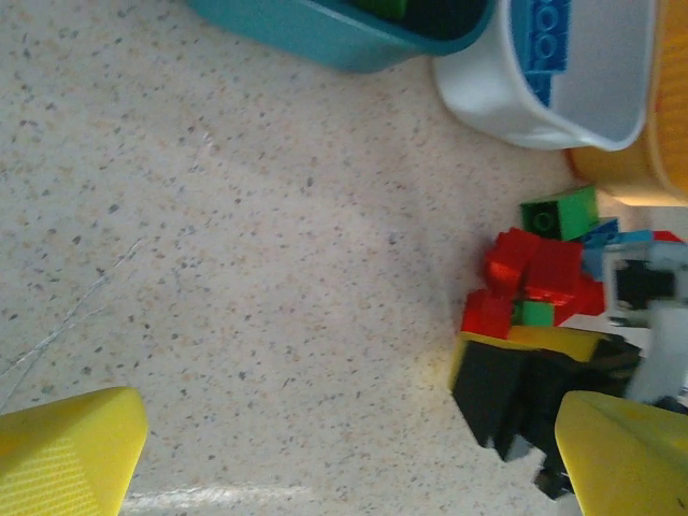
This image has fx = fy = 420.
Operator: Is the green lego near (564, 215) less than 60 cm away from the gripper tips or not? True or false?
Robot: True.
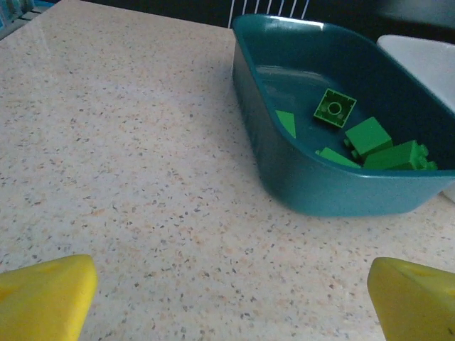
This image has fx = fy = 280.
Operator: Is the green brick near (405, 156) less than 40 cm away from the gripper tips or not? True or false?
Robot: True.
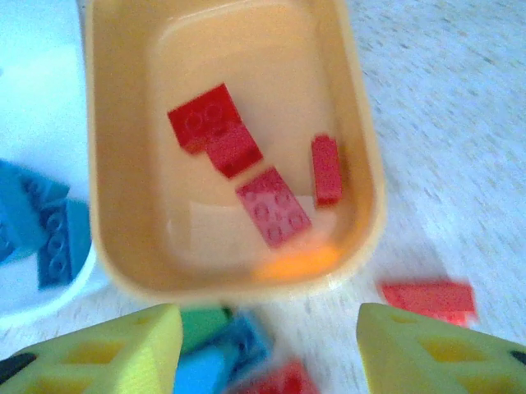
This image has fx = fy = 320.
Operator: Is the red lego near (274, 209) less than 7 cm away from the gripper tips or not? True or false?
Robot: False.
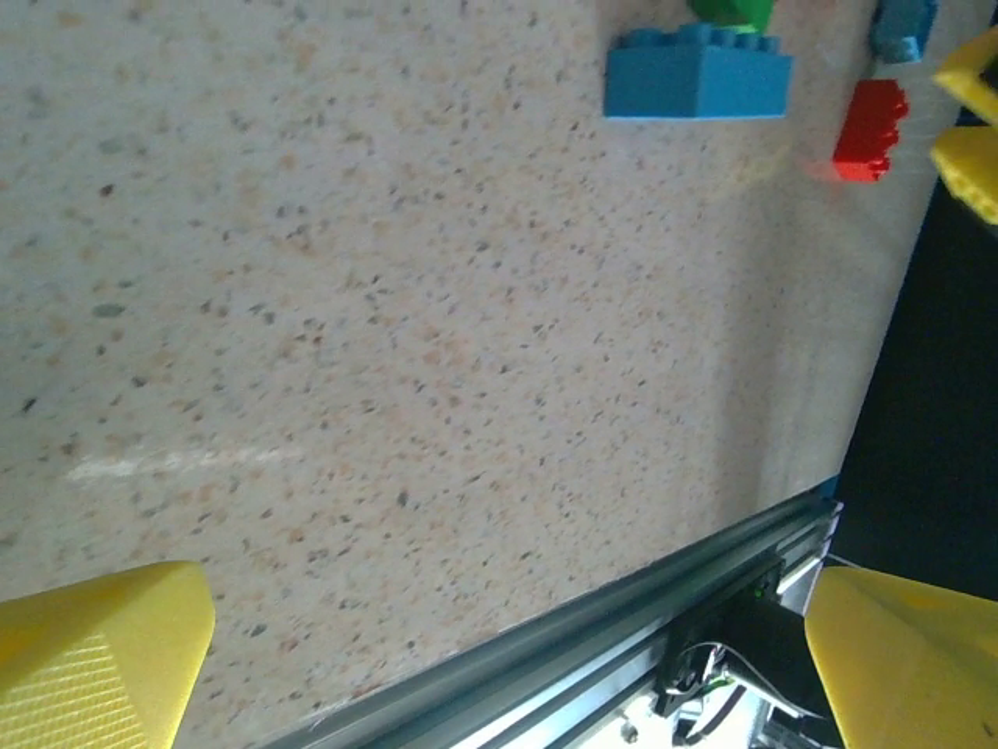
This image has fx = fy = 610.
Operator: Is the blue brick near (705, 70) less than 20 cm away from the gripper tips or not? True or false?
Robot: True.
